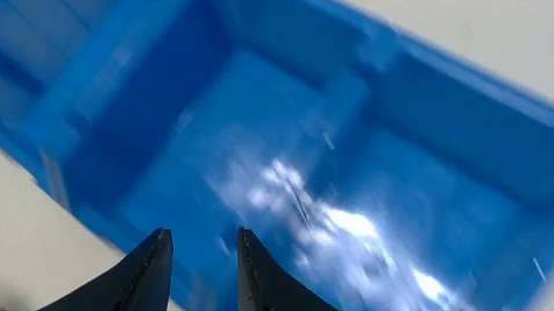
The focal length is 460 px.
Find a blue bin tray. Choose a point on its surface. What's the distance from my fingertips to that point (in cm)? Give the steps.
Where the fingertips would meet: at (203, 240), depth ≈ 14.9 cm
Blue bin tray: at (173, 86), depth ≈ 38.2 cm
Forward = object depth - fingertip depth = 38.2 - 14.9 = 23.3 cm
Right of the fingertips ≈ -3.4 cm
Down from the fingertips ≈ -10.3 cm
Distance = sqrt(forward^2 + right^2 + down^2) = sqrt(23.3^2 + (-3.4)^2 + (-10.3)^2) = 25.7 cm
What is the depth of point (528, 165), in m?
0.30
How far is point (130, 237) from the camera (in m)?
0.38
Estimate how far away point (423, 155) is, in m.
0.37
